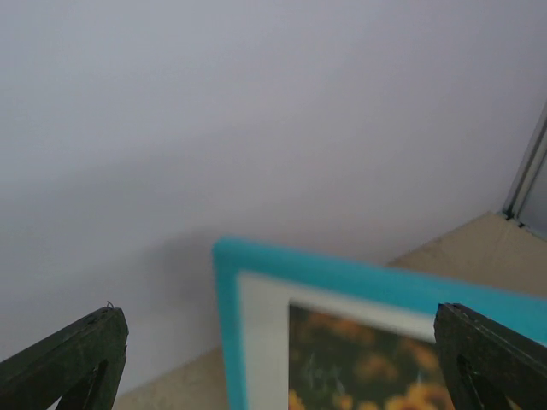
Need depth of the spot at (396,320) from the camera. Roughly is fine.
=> The distance between the lens and the spot at (396,320) is 24cm.
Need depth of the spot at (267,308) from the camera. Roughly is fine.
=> The distance between the lens and the spot at (267,308) is 29cm.
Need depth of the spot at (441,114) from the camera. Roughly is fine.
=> The distance between the lens and the spot at (441,114) is 52cm.
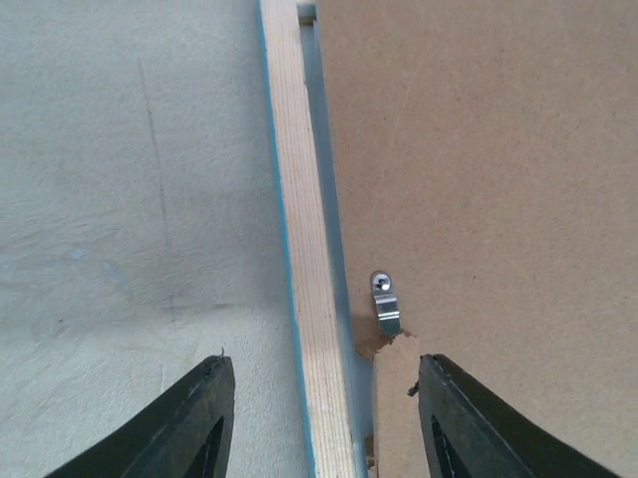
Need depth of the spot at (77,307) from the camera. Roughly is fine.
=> The distance between the lens and the spot at (77,307) is 14cm.
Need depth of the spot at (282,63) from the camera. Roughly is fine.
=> The distance between the lens and the spot at (282,63) is 16cm.
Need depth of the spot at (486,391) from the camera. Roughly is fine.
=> The distance between the lens and the spot at (486,391) is 7cm.
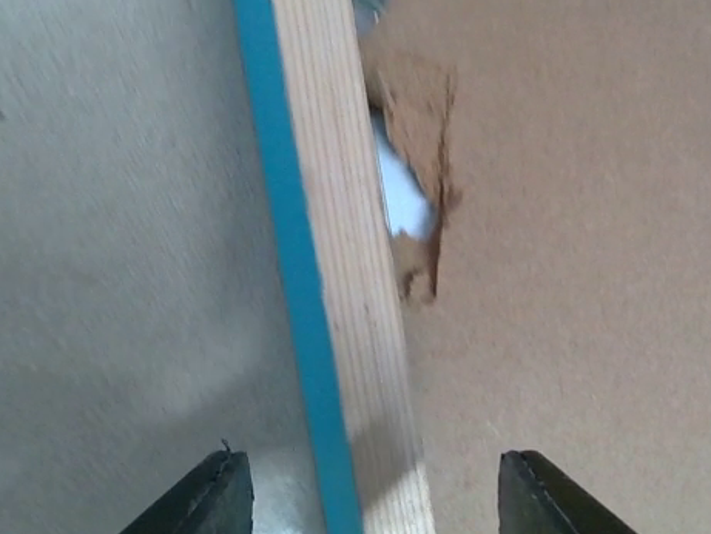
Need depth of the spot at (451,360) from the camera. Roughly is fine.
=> The distance between the lens and the spot at (451,360) is 13cm.
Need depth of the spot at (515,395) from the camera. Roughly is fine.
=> The distance between the lens and the spot at (515,395) is 14cm.
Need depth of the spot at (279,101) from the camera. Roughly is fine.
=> The distance between the lens and the spot at (279,101) is 10cm.
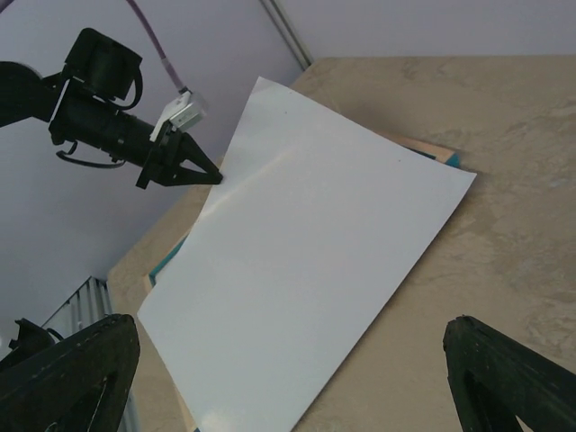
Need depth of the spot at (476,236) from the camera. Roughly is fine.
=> The distance between the lens and the spot at (476,236) is 35cm.
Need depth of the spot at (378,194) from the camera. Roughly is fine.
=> The distance between the lens and the spot at (378,194) is 41cm.
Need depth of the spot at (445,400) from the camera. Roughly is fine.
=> The distance between the lens and the spot at (445,400) is 28cm.
